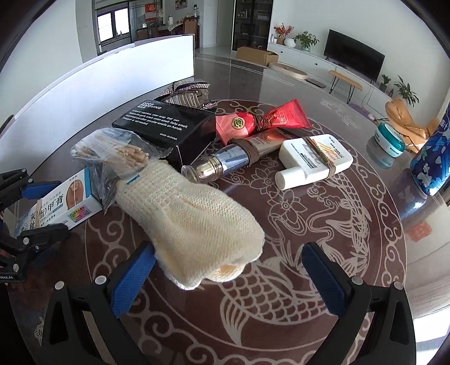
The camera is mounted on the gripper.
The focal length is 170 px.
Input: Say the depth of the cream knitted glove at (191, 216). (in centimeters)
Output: 8.5 cm
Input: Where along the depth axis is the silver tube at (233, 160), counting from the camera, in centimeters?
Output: 13.5 cm
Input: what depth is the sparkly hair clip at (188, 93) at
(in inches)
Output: 6.3 in
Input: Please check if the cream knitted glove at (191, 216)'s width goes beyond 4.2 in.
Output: no
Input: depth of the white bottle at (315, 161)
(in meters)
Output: 0.150 m
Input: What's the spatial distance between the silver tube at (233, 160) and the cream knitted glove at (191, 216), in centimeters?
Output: 6.6 cm
